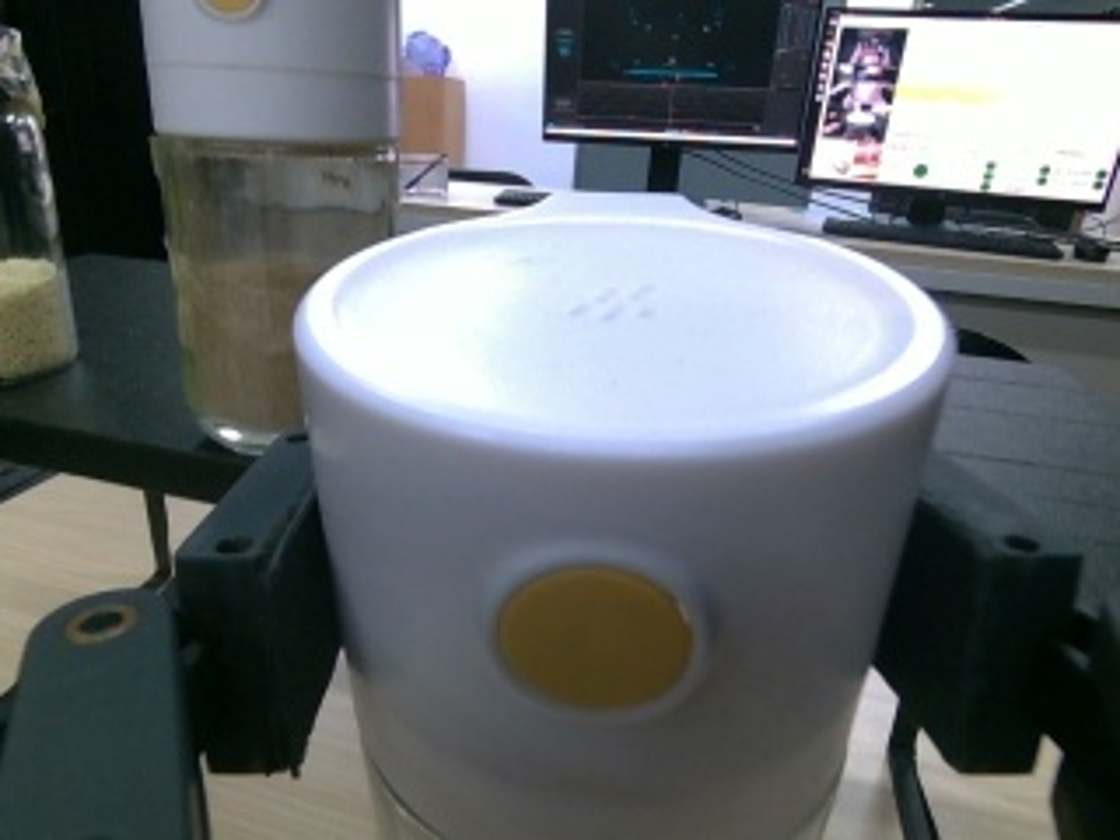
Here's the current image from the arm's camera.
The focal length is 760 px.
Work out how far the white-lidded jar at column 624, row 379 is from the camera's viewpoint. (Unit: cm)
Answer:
6
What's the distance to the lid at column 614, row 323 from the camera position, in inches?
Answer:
3
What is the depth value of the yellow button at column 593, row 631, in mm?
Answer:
59
